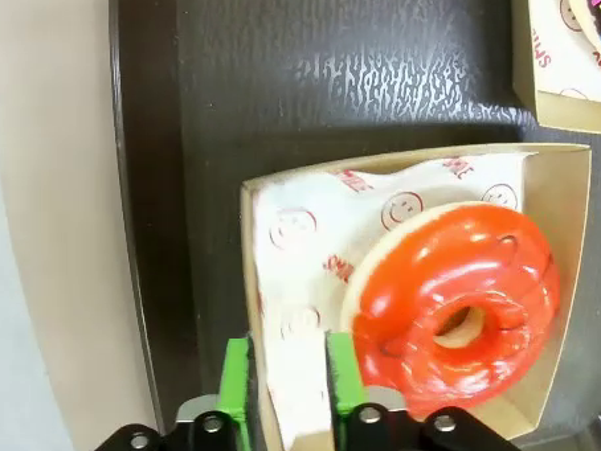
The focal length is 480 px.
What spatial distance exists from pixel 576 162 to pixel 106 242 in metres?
0.202

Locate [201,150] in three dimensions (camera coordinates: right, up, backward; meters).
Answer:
(-0.039, 0.030, -0.186)

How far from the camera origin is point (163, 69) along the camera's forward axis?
0.554ft

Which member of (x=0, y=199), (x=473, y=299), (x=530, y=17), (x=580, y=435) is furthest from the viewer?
(x=580, y=435)

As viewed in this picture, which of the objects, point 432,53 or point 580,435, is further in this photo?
point 580,435

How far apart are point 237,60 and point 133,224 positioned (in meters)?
0.073

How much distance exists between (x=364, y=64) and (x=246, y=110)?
0.161ft

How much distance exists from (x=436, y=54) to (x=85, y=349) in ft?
0.701

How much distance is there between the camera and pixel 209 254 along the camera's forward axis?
0.202 meters

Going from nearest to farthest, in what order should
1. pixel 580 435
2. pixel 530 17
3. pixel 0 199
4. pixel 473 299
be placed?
pixel 530 17 → pixel 473 299 → pixel 0 199 → pixel 580 435

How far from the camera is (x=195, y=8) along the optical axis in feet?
0.543

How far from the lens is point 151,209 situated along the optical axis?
0.579ft

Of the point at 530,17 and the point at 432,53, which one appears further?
the point at 432,53

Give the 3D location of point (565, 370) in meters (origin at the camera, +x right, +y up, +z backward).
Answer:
(0.153, -0.084, -0.238)

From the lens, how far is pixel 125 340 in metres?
0.220

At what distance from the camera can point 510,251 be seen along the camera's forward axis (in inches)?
6.41

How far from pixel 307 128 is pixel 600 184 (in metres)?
0.143

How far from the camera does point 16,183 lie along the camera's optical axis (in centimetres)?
19.0

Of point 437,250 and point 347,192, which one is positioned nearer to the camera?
point 437,250

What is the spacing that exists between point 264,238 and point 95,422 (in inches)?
6.24

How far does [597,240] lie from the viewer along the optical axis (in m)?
0.209

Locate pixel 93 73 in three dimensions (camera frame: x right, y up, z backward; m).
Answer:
(-0.084, 0.062, -0.175)

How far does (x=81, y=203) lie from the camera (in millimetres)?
195
